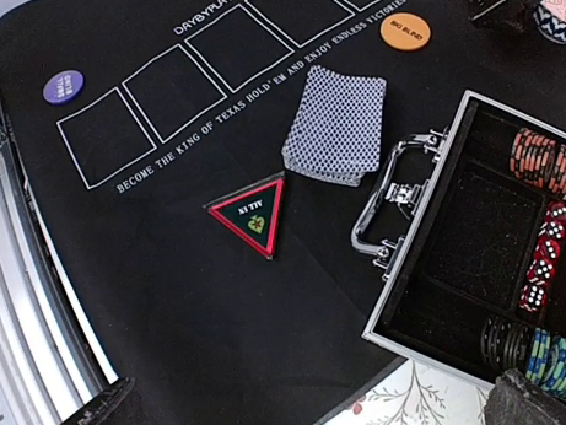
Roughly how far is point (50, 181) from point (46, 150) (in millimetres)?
38

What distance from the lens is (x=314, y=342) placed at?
11.09 inches

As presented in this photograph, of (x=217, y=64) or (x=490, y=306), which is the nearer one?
(x=490, y=306)

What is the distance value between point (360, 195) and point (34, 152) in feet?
1.01

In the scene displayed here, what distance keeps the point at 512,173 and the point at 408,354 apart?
0.16 meters

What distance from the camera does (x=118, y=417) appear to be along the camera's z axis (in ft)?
0.28

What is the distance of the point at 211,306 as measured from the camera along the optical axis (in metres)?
0.30

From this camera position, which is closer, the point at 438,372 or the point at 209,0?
the point at 438,372

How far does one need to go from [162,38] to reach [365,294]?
12.64 inches

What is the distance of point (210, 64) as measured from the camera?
1.238 feet

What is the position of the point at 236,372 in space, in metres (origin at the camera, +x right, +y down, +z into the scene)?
(-0.033, 0.112, 0.278)

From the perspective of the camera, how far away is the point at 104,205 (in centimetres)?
33.1

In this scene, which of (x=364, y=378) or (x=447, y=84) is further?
(x=447, y=84)

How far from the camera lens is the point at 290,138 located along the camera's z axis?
307mm

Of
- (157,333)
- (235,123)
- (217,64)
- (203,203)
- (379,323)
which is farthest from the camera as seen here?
(217,64)

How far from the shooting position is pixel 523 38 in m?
0.35

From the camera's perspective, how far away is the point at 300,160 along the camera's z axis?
0.30 metres

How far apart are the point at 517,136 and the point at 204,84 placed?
272 mm

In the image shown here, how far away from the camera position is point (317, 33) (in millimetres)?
375

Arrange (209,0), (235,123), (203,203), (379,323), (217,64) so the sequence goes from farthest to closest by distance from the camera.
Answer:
(209,0) → (217,64) → (235,123) → (203,203) → (379,323)

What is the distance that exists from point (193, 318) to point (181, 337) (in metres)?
0.02

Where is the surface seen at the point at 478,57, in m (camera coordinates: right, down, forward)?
(0.182, -0.145, 0.344)

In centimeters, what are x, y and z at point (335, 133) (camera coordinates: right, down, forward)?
(3.9, -5.9, 30.7)
